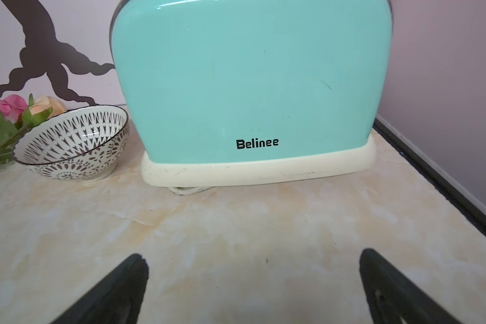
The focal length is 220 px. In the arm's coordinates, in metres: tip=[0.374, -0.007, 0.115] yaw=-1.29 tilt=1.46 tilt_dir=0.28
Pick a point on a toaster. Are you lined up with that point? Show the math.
Toaster: pixel (249, 69)
Spot straight below the gripper: below the image
Offset right in the image ≈ -0.003 m
Offset up in the image ≈ 0.130 m
Image right, in the arm's axes = (cos(yaw), sin(yaw)) = (cos(-1.29), sin(-1.29)) = (0.277, -0.961)
Image up, in the arm's axes = (-sin(yaw), cos(yaw)) = (0.961, 0.277)
Move = offset right · image right + offset up · image up = -0.003 · (0.277, -0.961) + 0.130 · (0.961, 0.277) = (0.124, 0.039) m
Goal = tip + move = (0.374, -0.007) + (0.124, 0.039) = (0.498, 0.032) m
Distance to move = √(0.124² + 0.039²) = 0.130 m
Lined up (within 0.02 m)? 0.130 ≥ 0.02, so no
